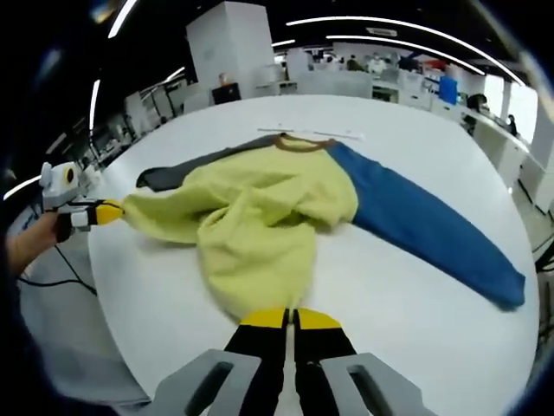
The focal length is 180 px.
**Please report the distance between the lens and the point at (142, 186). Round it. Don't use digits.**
Thirty-nine centimetres

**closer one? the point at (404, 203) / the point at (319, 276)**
The point at (319, 276)

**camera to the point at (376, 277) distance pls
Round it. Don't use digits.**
Sixteen centimetres

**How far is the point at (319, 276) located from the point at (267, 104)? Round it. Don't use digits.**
Eighty-six centimetres

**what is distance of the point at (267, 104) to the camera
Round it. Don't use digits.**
Seventy-five centimetres

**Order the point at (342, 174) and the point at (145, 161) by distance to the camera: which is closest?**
The point at (342, 174)

